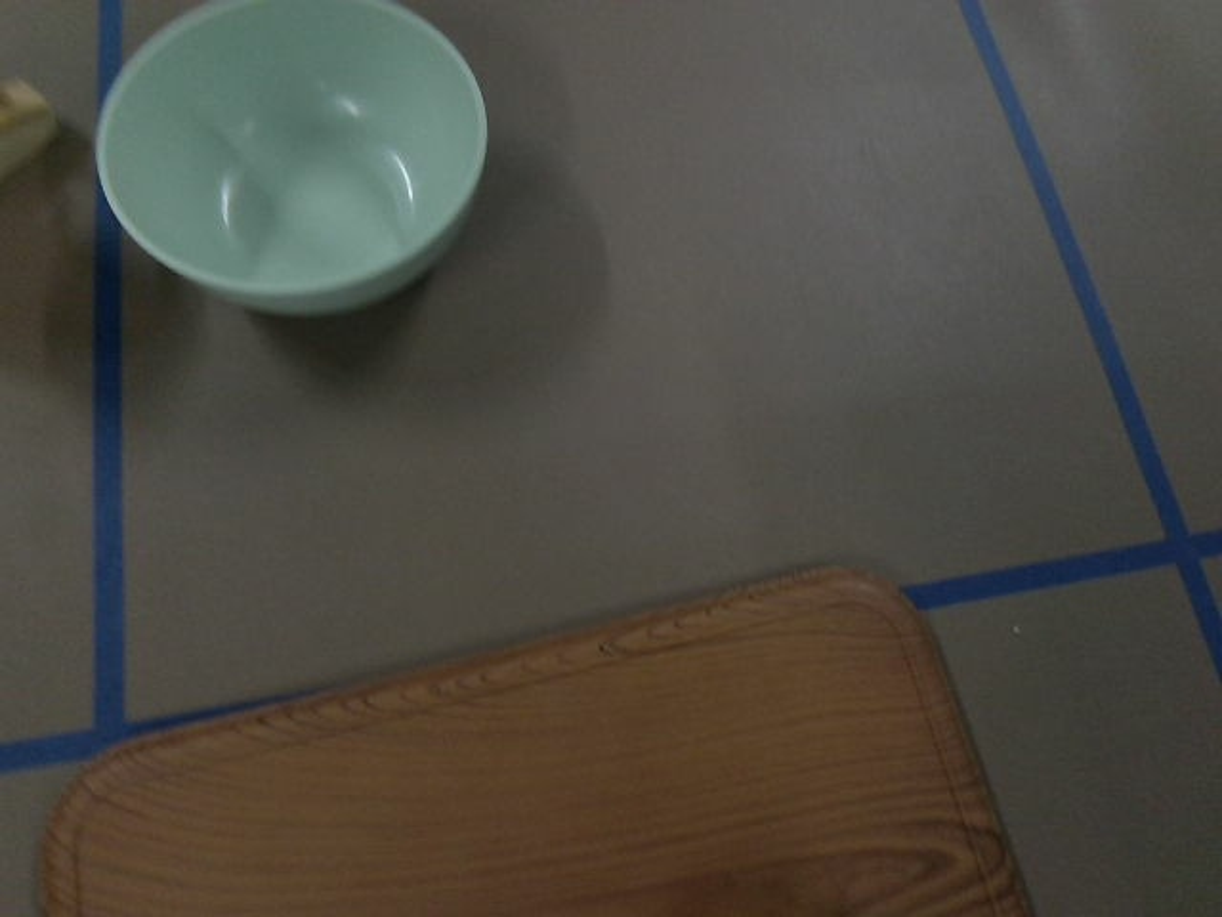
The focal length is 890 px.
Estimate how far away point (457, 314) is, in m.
0.34
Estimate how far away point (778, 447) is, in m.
0.33
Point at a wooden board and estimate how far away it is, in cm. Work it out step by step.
Position in the image: (753, 749)
Opposite edges: (130, 744), (969, 744)
Span in pixels = 969 - 130 = 839 px
True span: about 27.4 cm
Distance from the camera = focal length * true span / span in pixels = 890 * 27.4 / 839 = 29.1 cm
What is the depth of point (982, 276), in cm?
36.3
